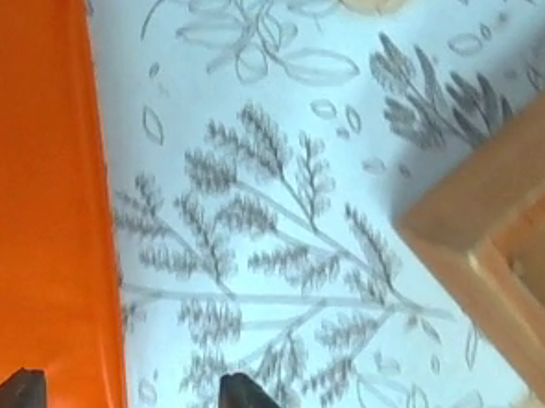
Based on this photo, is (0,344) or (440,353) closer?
(0,344)

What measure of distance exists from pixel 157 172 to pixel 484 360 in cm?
11.4

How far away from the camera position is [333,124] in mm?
231

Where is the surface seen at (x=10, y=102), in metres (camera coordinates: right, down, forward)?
(-0.071, -0.027, 0.209)

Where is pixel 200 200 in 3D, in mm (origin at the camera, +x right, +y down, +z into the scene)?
(-21, -1, 226)

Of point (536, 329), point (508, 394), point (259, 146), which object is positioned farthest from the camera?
point (508, 394)

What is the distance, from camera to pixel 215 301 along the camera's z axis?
23.0 cm

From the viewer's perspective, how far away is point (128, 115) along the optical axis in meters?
0.219

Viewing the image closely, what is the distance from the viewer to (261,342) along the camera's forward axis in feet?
0.767

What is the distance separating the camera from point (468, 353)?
9.76 inches

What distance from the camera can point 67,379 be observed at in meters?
0.220

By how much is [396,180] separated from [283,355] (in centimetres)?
6.0

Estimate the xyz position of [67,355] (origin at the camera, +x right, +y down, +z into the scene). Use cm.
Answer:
(-5.9, 4.3, 21.9)

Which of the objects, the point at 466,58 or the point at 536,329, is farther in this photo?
the point at 466,58

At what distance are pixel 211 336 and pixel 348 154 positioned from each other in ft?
0.213

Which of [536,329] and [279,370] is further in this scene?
[279,370]

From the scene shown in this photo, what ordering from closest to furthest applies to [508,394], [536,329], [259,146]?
1. [536,329]
2. [259,146]
3. [508,394]

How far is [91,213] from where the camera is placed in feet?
0.710

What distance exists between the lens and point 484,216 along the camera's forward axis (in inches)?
7.86

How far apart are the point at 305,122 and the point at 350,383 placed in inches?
3.08

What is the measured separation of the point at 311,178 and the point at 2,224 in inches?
3.45

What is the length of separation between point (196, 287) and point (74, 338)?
38 millimetres

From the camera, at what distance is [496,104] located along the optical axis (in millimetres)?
241
